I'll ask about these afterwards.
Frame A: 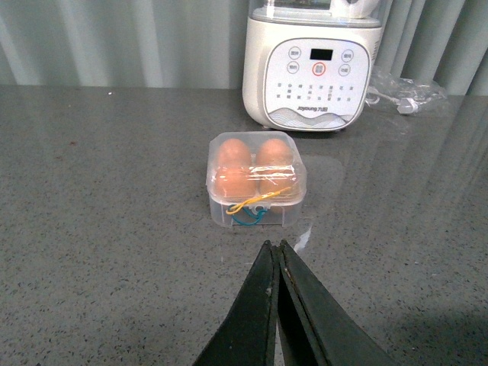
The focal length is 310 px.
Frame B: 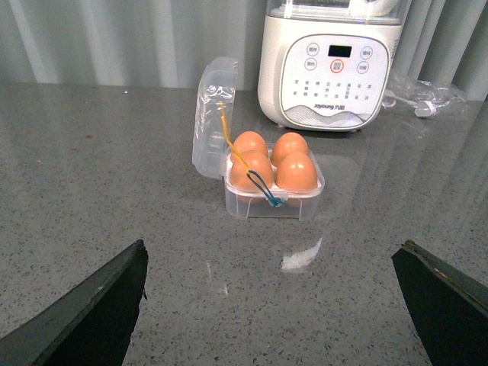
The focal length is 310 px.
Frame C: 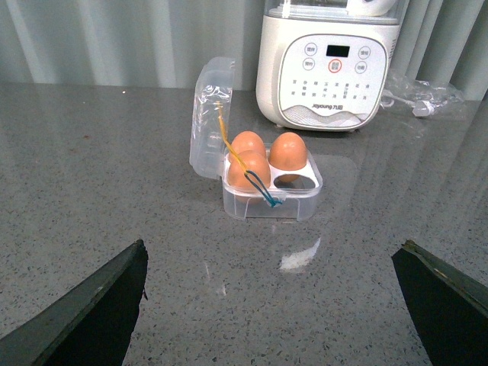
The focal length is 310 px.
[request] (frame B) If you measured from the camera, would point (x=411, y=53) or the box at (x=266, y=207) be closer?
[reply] the box at (x=266, y=207)
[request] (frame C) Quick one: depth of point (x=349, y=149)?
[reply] roughly 46 cm
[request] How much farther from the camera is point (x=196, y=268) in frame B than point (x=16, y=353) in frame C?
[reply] 20 cm
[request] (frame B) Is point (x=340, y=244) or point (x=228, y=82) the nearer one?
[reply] point (x=228, y=82)
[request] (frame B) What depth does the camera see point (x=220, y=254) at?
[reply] roughly 27 cm
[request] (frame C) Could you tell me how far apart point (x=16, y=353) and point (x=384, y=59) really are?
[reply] roughly 48 cm
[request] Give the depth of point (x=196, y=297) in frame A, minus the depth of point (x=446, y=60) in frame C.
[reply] -45 cm
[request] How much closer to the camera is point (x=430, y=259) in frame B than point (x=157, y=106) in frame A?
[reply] 52 cm
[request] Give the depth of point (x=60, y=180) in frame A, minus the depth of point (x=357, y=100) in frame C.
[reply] -7 cm
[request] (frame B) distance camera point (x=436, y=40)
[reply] roughly 67 cm
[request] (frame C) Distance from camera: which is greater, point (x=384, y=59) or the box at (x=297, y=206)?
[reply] point (x=384, y=59)
